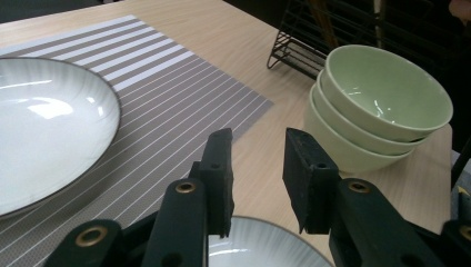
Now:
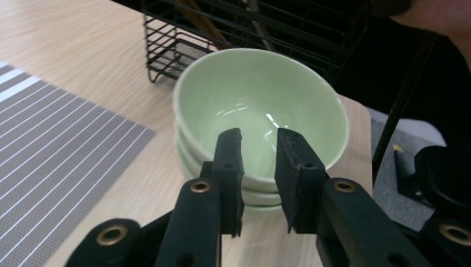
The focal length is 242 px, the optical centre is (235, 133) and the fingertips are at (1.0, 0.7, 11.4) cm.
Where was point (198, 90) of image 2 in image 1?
[325, 74]
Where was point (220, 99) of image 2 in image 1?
[340, 83]
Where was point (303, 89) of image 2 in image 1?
[409, 83]
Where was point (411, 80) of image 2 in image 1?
out of view
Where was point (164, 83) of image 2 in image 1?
[277, 70]
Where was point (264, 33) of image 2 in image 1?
[381, 35]
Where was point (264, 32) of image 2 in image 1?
[382, 35]
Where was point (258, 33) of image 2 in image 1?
[375, 35]
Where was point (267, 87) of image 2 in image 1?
[379, 77]
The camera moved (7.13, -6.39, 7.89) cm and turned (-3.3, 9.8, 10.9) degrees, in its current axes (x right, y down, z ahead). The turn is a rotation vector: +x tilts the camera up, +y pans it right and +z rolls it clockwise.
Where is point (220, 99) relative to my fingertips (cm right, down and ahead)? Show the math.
Same point in image 1: (340, 83)
Lens distortion: small
Without the rotation = (340, 83) rotated by (3.3, -9.8, -10.9) degrees = (283, 57)
Parallax in x = 283 - 220 = 63 px
Pixels from centre = 283 - 235 = 48 px
Depth = (focal length × move right - pixels from centre × move ahead) / parallax = (242 × 7.13 - 48 × 7.89) / 63 = (1725.46 - 378.72) / 63 = 1346.74 / 63 = 21.4 cm
Right of the camera = (x - centre x) × depth / focal length = (220 - 235) × 21.4 / 242 = -1.3 cm
Down from the camera = (y - centre y) × depth / focal length = (99 - 133) × 21.4 / 242 = -3.0 cm
From the fingertips = (right, down, depth) - fingertips = (-1.3, -3.0, 21.4) - (1.0, 0.7, 11.4) = (-2.3, -3.7, 10.0) cm
If I closed now, would that point be between the fingertips? no
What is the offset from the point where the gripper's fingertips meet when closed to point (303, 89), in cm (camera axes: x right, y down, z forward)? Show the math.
Same point in image 1: (409, 83)
Lens distortion: small
Without the rotation = (409, 83) rotated by (3.3, -9.8, -10.9) degrees = (343, 48)
Parallax in y = 48 - 89 = -41 px
Pixels from centre = 48 - 133 = -85 px
Depth = (focal length × move down - pixels from centre × move ahead) / parallax = (242 × (-6.39) - (-85) × 7.89) / (-41) = (-1546.38 - (-670.65)) / (-41) = -875.73 / (-41) = 21.4 cm
Right of the camera = (x - centre x) × depth / focal length = (303 - 235) × 21.4 / 242 = 6.0 cm
Down from the camera = (y - centre y) × depth / focal length = (89 - 133) × 21.4 / 242 = -3.9 cm
From the fingertips = (right, down, depth) - fingertips = (6.0, -3.9, 21.4) - (1.0, 0.7, 11.4) = (5.0, -4.6, 10.0) cm
If I closed now, would that point be between the fingertips? no
